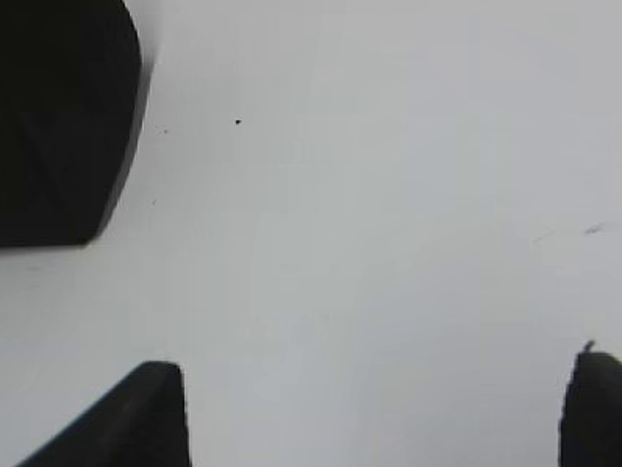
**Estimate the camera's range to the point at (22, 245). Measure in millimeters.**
425 mm

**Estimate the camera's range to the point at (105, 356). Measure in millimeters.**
387 mm

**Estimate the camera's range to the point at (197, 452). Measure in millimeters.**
352 mm

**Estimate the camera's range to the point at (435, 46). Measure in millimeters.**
491 mm

